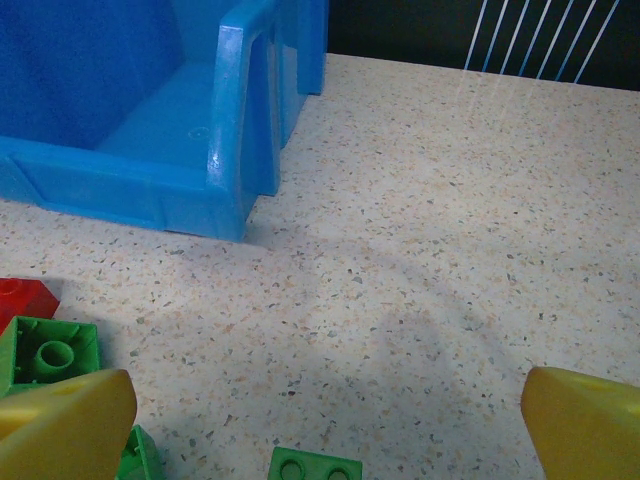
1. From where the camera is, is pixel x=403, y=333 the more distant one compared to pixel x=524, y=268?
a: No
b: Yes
a: No
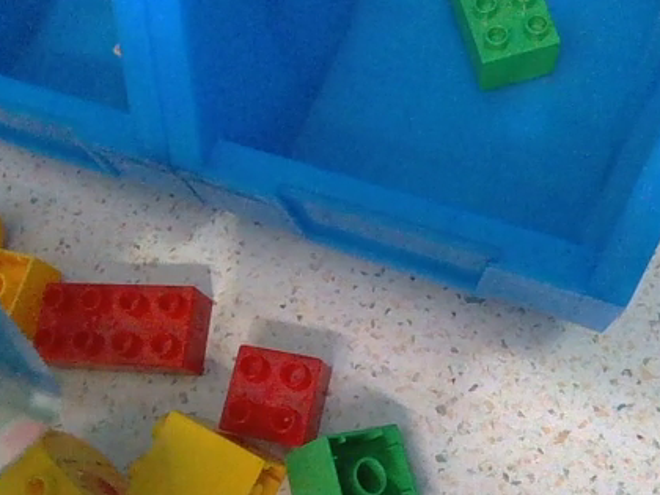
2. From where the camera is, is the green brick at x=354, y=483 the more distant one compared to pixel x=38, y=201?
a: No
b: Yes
a: No
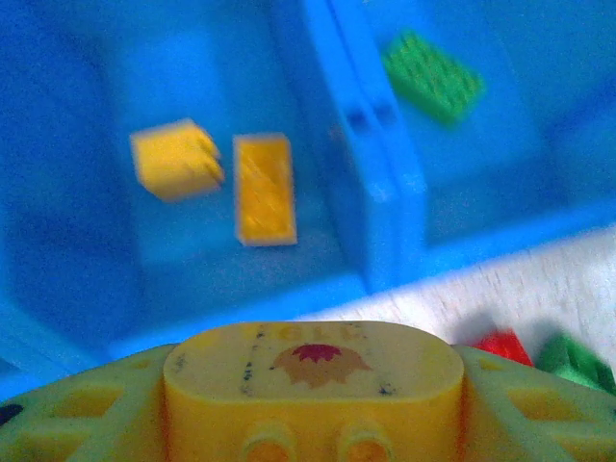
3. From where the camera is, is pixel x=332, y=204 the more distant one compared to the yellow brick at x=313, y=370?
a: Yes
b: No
a: Yes
